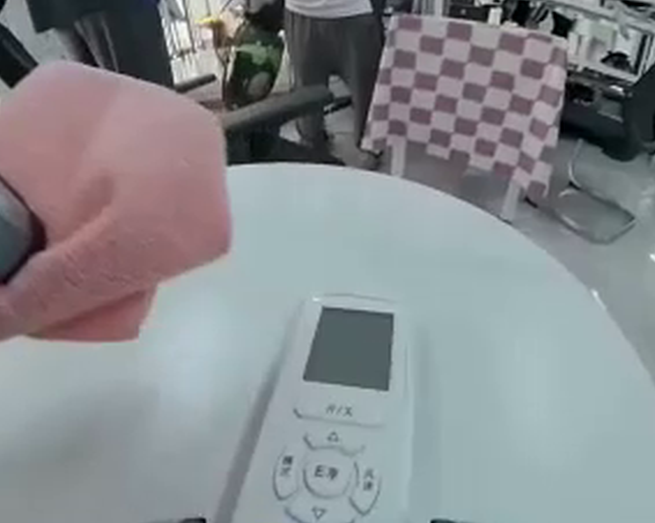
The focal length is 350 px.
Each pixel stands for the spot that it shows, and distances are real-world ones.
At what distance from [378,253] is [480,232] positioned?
7.7 centimetres

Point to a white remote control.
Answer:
[320,512]

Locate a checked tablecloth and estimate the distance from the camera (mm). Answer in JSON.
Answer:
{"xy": [475, 91], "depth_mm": 1205}

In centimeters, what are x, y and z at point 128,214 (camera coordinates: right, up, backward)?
(-5.4, 1.5, -9.1)

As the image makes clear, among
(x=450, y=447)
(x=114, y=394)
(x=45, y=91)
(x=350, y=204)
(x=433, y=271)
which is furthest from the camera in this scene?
(x=350, y=204)

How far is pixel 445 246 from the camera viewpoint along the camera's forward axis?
0.225m

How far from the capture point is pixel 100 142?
0.090 meters

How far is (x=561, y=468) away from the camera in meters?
0.109

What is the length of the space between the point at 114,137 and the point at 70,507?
14.5 cm

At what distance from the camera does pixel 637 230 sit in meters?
1.478

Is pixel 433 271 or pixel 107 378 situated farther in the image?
pixel 433 271

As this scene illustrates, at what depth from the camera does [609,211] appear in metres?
1.561

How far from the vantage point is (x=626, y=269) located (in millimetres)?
1238

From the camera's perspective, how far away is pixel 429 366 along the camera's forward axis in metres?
0.153

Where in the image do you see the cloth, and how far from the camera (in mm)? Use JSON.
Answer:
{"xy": [93, 209], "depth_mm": 89}

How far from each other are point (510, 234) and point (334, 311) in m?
0.151

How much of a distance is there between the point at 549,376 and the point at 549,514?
67 millimetres

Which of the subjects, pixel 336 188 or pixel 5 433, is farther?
pixel 336 188

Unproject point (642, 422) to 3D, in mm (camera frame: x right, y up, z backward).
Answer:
(151, -66, -120)

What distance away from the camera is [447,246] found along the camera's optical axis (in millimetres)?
225
